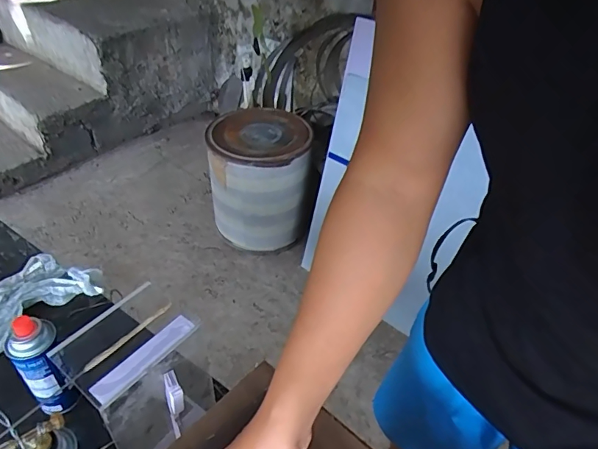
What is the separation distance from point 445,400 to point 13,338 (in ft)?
1.971

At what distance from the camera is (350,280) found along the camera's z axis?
408 mm

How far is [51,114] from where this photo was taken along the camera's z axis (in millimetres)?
1966

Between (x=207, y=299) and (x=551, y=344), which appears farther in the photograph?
(x=207, y=299)

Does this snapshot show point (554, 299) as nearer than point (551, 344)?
Yes

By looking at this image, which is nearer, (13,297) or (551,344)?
(551,344)

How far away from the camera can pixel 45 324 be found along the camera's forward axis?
628mm

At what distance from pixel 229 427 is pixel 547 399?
0.342 metres

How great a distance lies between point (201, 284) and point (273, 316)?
307mm

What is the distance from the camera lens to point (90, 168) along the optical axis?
2142mm

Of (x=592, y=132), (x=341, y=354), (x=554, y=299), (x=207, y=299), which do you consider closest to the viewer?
(x=592, y=132)

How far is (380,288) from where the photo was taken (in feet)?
1.354

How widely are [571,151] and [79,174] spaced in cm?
221.7

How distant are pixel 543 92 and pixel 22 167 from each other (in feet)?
7.391

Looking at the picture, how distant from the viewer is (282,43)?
2110 mm

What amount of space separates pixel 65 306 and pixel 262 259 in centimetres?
95.7

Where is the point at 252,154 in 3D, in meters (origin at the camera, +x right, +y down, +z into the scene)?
(-0.166, -0.248, 1.570)

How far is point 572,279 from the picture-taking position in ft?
1.064

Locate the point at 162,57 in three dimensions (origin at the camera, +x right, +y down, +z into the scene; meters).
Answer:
(-0.718, -0.882, 2.298)

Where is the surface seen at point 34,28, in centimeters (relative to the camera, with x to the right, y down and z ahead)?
(-142.8, -105.7, 231.9)

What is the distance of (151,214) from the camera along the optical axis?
192.3cm

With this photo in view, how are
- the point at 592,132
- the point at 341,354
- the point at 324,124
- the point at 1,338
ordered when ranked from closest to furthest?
the point at 592,132, the point at 341,354, the point at 1,338, the point at 324,124

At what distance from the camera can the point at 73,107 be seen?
205.4cm
